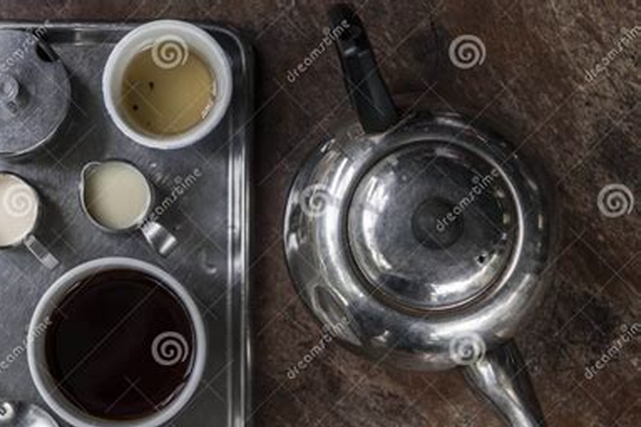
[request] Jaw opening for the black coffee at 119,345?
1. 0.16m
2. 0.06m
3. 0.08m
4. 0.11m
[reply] 3. 0.08m
